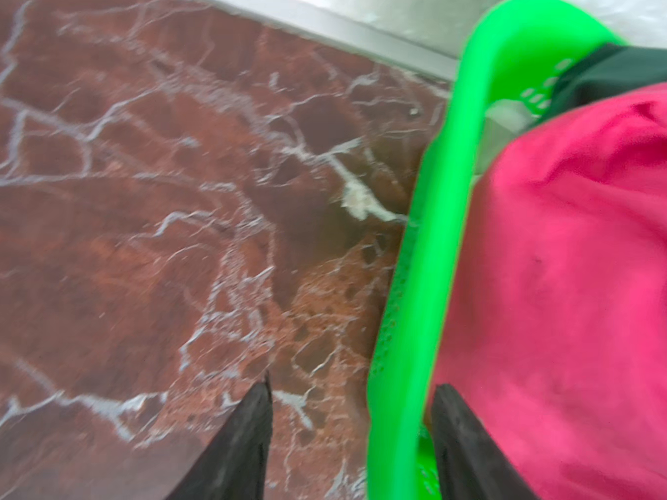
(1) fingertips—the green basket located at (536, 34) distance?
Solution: About 18.5 cm straight-line.
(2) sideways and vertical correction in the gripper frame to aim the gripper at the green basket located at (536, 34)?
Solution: Go 10.0 cm to the right and 8.4 cm up.
